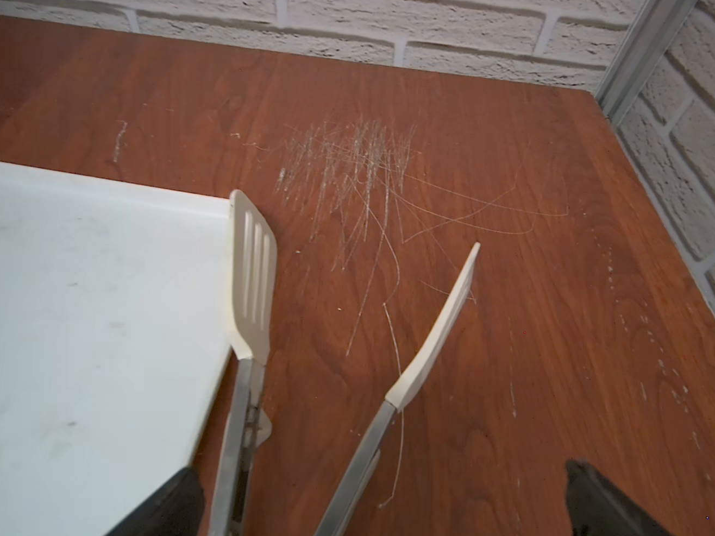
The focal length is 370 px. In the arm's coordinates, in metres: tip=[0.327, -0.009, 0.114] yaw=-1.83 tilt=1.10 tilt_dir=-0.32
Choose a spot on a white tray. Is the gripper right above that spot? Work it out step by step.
White tray: at (58, 340)
Going straight down, the gripper lands at: (362, 523)
Gap right in the image ~ -0.171 m
Gap up in the image ~ 0.077 m
Image right, in the arm's axes = (cos(yaw), sin(yaw)) = (cos(-1.83), sin(-1.83)) = (-0.256, -0.967)
Image up, in the arm's axes = (-sin(yaw), cos(yaw)) = (0.967, -0.256)
Move = gap right * image right + gap up * image up = -0.171 * (-0.256, -0.967) + 0.077 * (0.967, -0.256) = (0.118, 0.146) m
Goal = tip + move = (0.327, -0.009) + (0.118, 0.146) = (0.445, 0.137) m
Distance to move = sqrt(0.118**2 + 0.146**2) = 0.188 m
Lined up (within 0.02 m)? 0.188 >= 0.02, so no
